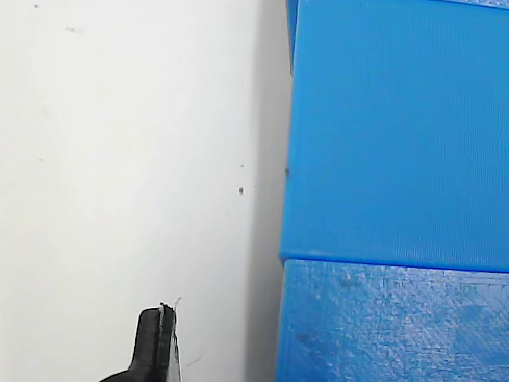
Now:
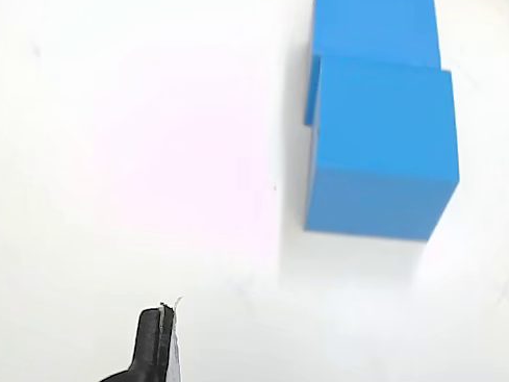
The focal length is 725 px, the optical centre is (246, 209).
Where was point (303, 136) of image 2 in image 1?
[289, 83]
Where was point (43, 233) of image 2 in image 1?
out of view
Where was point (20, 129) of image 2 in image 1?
out of view
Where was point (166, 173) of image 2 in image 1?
[58, 162]
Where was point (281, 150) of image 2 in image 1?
[250, 110]
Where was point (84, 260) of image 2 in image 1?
out of view
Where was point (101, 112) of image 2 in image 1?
out of view
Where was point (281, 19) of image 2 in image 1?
out of view
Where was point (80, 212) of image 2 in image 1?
out of view
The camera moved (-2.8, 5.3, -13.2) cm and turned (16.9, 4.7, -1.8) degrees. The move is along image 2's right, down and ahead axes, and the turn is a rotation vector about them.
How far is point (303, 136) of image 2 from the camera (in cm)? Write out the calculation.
Match in image 1: (289, 83)
Lens distortion: small
Without the rotation = (289, 83) rotated by (-16.9, -4.7, 1.8) degrees = (229, 299)
Shift in y = 299 - 136 = 163 px
Pixels from centre = 299 - 209 = 90 px
Depth = (focal length × move down - pixels from centre × move ahead) / shift = (725 × 5.3 - 90 × (-13.2)) / 163 = (3842.5 - (-1188)) / 163 = 5030.5 / 163 = 30.9 cm
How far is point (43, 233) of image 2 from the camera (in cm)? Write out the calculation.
Match in image 1: out of view, so can't triangulate
Estimated depth ≈ 28.6 cm
